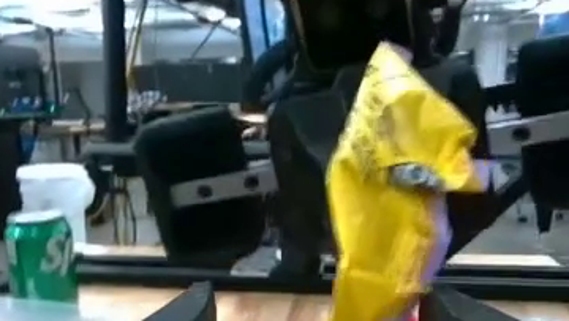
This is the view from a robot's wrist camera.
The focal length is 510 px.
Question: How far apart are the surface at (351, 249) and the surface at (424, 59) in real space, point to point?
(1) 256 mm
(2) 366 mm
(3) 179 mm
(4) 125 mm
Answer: 4

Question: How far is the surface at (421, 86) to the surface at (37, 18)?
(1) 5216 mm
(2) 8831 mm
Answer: 1

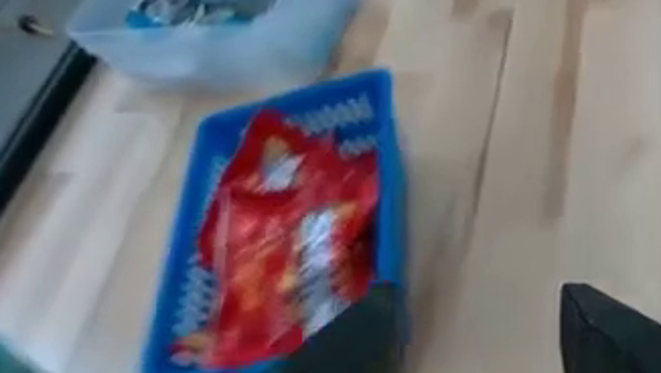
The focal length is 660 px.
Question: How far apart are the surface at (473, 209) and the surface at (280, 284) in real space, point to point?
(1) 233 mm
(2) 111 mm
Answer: 2

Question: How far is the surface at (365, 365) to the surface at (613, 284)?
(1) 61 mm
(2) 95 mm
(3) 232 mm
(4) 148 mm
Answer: 3

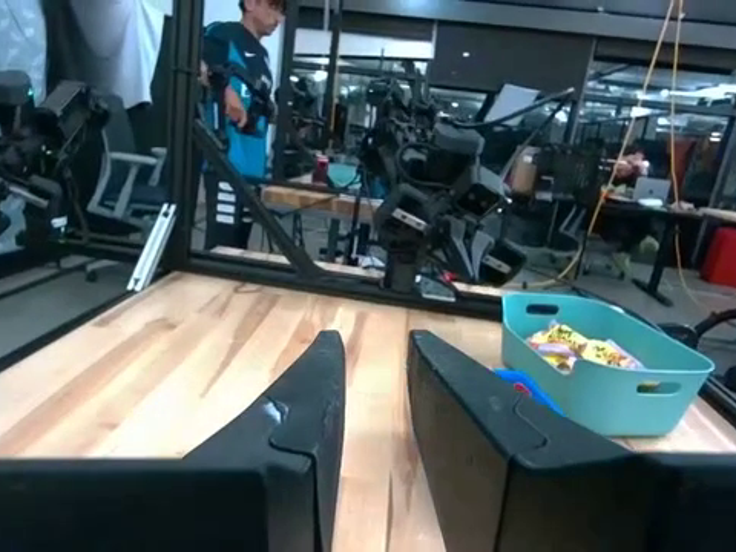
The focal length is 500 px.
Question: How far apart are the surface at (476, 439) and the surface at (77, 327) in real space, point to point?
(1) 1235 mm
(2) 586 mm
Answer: 2

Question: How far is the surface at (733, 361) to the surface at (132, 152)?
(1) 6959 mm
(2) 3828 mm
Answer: 2

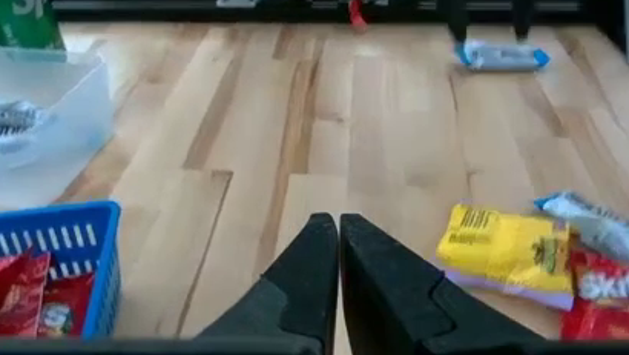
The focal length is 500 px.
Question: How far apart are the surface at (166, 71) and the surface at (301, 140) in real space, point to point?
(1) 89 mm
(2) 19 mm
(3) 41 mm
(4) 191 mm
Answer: 4

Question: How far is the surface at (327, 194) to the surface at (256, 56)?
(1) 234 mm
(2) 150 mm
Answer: 1

